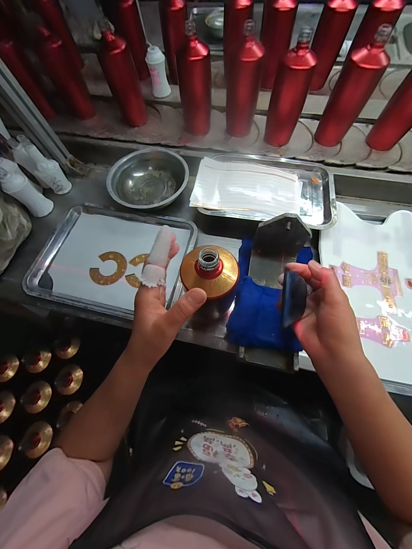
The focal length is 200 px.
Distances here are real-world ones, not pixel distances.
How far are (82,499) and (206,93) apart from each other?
786mm

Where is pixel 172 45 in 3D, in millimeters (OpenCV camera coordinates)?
(-108, -729, 643)

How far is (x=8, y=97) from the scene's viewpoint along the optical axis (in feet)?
1.39

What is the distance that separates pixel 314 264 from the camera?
0.813ft

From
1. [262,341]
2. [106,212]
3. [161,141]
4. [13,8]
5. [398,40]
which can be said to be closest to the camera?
[262,341]

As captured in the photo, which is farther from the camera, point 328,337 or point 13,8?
point 13,8

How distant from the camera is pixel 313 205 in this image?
46.0 centimetres

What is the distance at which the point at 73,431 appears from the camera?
0.27 metres

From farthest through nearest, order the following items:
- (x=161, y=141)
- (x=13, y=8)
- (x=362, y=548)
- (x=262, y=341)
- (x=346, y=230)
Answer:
(x=13, y=8)
(x=161, y=141)
(x=346, y=230)
(x=262, y=341)
(x=362, y=548)

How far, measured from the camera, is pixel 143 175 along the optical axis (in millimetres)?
552

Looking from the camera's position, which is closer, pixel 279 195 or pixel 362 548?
pixel 362 548

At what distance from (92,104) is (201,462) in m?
0.94

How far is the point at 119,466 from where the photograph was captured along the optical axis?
0.31m

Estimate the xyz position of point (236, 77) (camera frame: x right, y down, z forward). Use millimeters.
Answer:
(73, -470, 481)

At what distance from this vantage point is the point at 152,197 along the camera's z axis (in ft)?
1.77

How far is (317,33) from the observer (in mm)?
586

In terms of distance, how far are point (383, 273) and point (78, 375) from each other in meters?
0.80

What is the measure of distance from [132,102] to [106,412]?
751 mm

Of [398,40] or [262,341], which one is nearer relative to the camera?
[262,341]

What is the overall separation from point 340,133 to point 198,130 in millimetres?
387

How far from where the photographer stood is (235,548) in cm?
17.0

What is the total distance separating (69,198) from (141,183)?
0.22 metres

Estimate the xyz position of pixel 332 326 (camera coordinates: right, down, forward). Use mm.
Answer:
(142, 59, 228)
